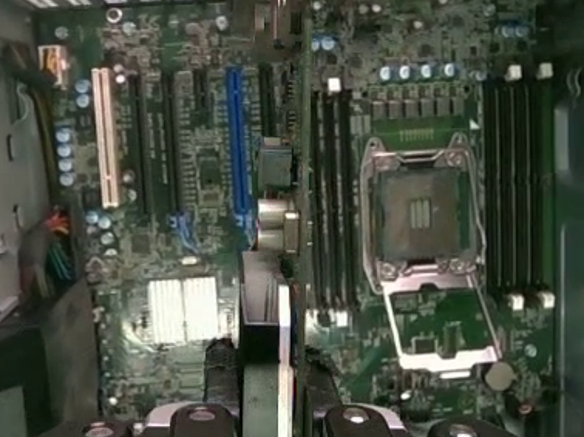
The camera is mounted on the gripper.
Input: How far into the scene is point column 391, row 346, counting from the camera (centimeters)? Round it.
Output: About 42cm.
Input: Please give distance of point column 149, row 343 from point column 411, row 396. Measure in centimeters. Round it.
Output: About 18cm.
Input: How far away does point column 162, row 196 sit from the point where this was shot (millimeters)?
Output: About 384mm.
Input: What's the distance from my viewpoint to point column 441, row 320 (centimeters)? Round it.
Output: About 42cm.
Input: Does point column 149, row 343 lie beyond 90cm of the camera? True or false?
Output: False.
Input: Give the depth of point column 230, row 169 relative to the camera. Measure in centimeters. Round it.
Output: About 39cm.
